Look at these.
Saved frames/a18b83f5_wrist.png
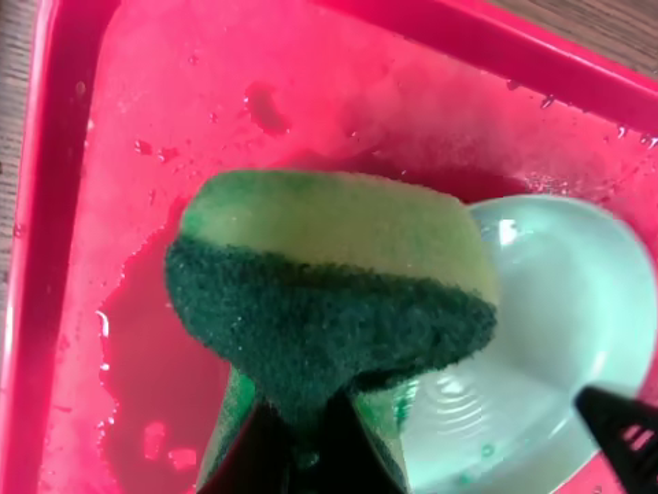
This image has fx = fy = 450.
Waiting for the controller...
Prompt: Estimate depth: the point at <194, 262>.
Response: Maybe 7.4 cm.

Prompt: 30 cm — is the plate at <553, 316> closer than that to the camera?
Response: yes

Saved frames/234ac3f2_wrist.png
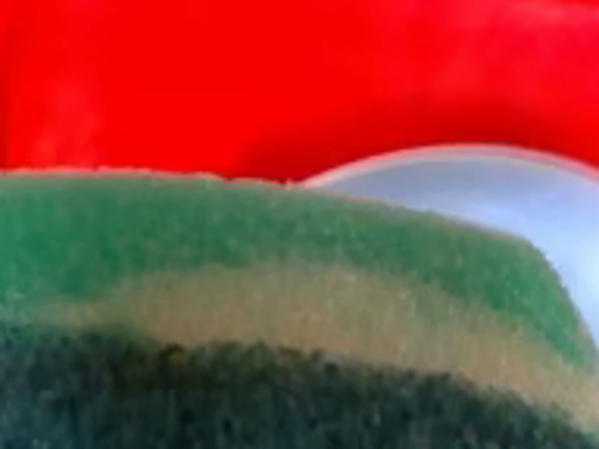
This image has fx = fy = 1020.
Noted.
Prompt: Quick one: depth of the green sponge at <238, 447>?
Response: Looks like 7.2 cm.

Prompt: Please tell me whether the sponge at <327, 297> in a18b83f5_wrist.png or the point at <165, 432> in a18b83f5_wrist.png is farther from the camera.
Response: I think the point at <165, 432> in a18b83f5_wrist.png.

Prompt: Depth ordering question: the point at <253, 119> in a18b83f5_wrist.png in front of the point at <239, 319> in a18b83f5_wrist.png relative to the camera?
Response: no

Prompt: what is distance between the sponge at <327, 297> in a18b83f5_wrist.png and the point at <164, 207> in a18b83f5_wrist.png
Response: The distance is about 10.0 cm.

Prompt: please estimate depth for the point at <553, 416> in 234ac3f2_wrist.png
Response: Somewhere near 7.7 cm.

